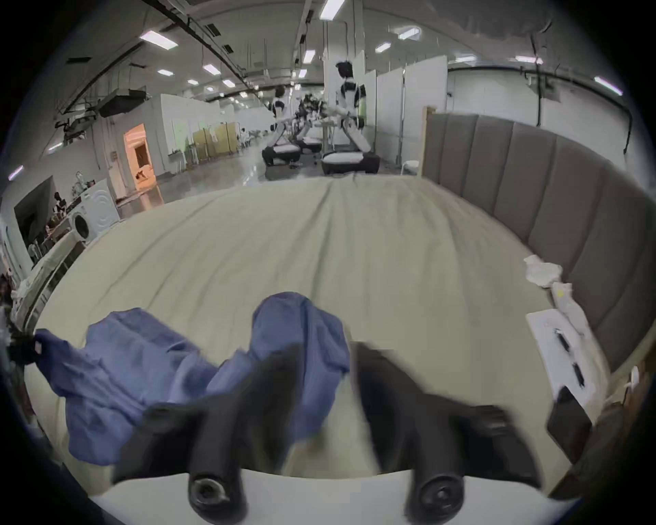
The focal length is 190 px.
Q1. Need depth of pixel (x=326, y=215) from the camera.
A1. Close to 49.1 centimetres.

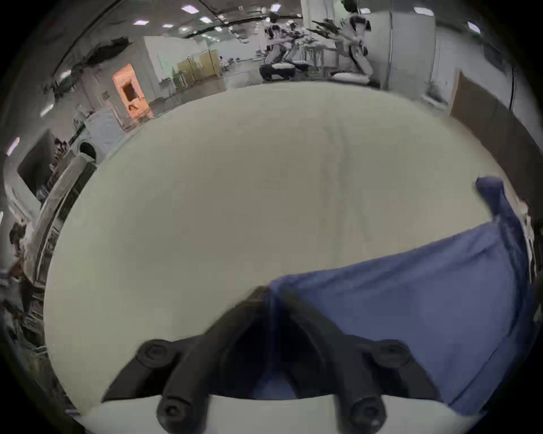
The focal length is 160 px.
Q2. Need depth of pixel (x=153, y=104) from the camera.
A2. Close to 393.9 centimetres.

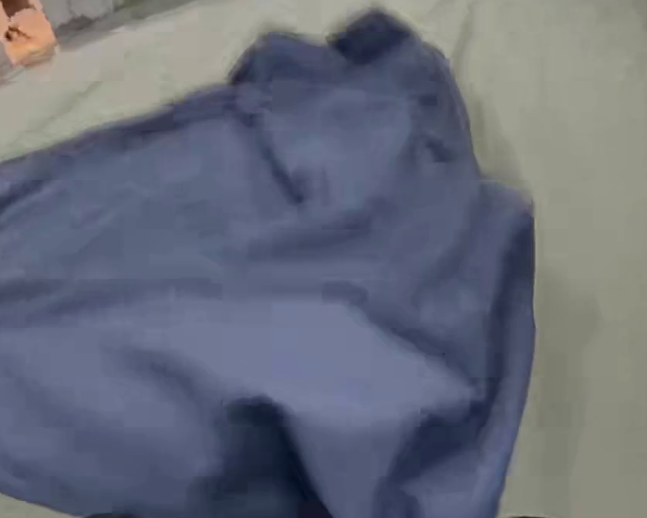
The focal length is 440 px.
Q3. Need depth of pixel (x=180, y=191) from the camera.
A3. Close to 28.6 centimetres.

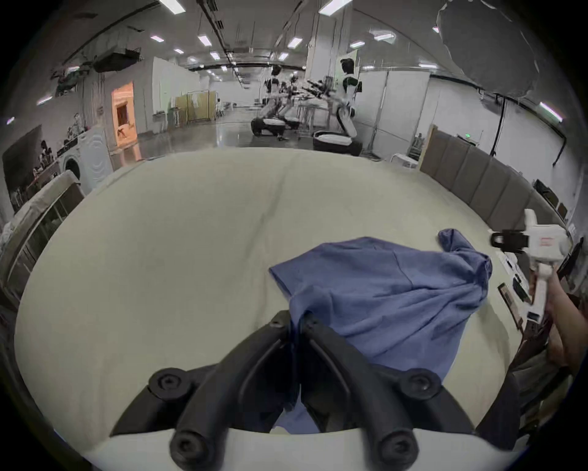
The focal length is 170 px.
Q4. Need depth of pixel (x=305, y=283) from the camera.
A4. Close to 23.9 centimetres.

